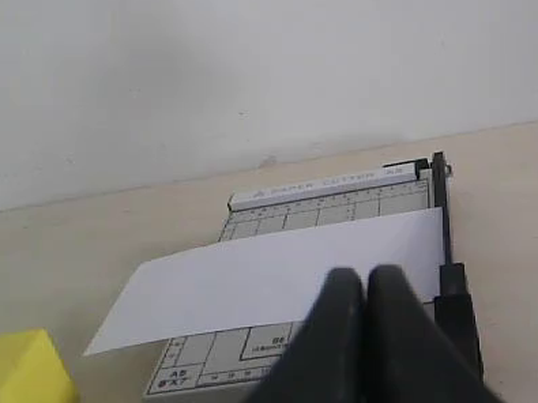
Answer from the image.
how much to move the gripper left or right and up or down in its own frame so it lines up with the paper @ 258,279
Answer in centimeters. left by 7.4; down by 19.3
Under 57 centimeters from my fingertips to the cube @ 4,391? yes
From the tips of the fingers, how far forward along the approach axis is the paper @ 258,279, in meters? 0.313
